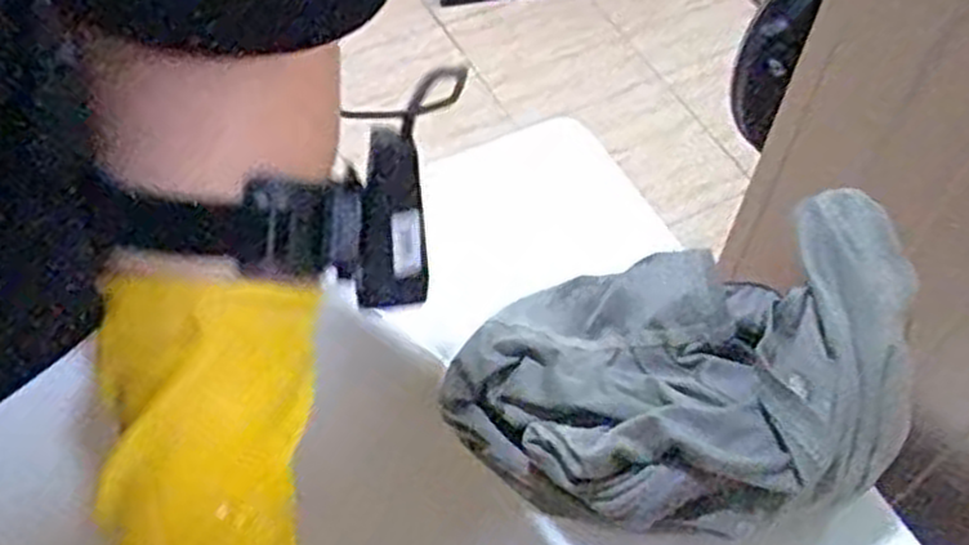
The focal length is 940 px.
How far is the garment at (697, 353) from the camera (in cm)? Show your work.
Opposite edges: (448, 426), (913, 265)
Physical size ≈ 20.7 cm
Size in pixels = √((913 - 448)² + (426 - 265)²) = 492 px
Distance from the camera = focal length × physical size / size in pixels = 940 × 20.7 / 492 = 39.5 cm
